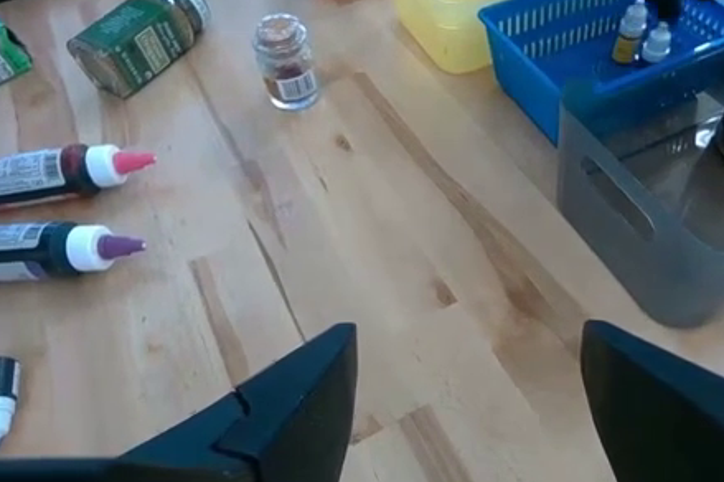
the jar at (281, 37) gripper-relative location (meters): left by 0.115, up by 0.070, forward by 0.306
